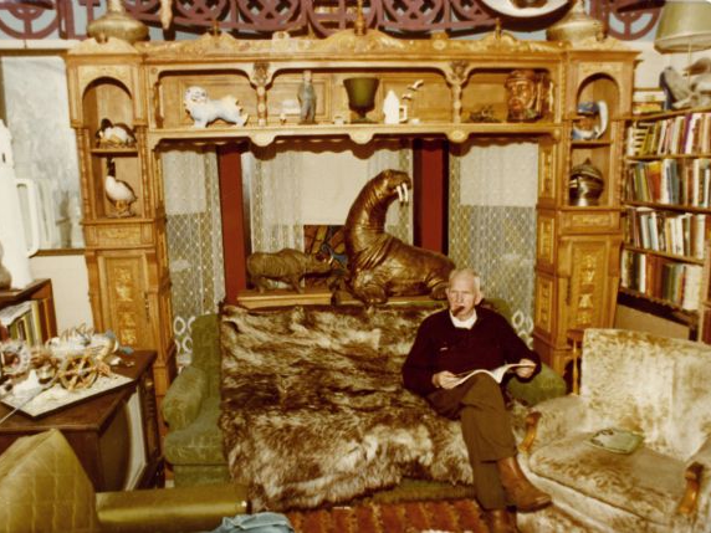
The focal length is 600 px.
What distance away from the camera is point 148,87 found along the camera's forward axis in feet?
11.5

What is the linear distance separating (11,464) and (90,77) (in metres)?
2.45

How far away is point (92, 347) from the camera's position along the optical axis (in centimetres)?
288

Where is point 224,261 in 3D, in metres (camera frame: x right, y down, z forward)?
(-0.91, -0.03, 4.19)

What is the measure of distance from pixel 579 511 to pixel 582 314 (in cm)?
167

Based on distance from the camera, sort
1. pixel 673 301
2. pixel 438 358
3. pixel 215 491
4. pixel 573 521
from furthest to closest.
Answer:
pixel 673 301
pixel 438 358
pixel 573 521
pixel 215 491

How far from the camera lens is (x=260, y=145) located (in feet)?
12.2

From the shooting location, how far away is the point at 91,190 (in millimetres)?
3539

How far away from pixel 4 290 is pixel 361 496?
2.05m

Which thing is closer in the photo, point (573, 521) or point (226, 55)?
point (573, 521)

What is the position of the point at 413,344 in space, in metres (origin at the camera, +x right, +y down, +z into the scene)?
(0.32, 0.44, 3.39)

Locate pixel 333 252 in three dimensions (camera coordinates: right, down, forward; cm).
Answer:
(-16, -10, 430)

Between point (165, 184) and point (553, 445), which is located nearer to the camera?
point (553, 445)

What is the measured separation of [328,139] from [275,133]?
1.63 feet

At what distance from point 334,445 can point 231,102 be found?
7.01ft

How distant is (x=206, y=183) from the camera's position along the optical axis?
4.06 m

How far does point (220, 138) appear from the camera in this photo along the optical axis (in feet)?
12.3

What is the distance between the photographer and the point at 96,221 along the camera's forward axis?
3520 mm

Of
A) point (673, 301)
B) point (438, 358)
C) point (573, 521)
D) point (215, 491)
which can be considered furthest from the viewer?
point (673, 301)

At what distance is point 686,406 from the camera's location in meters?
2.68

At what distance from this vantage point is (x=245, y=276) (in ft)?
13.9

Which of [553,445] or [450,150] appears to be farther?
[450,150]

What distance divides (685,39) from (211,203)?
123 inches
